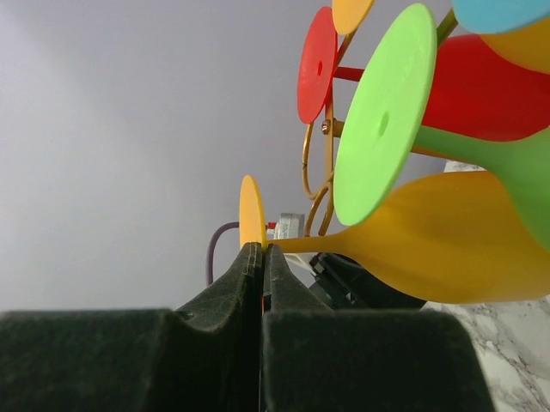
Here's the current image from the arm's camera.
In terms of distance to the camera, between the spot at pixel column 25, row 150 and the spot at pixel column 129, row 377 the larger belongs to the spot at pixel column 25, row 150.
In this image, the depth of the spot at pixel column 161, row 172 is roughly 65.1 cm.
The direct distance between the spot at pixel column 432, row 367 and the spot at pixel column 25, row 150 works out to 78.1 cm.
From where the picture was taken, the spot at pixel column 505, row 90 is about 21.9 cm away.
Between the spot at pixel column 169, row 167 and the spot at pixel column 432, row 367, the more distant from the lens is the spot at pixel column 169, row 167.
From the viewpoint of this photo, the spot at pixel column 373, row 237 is 17.5 cm away.
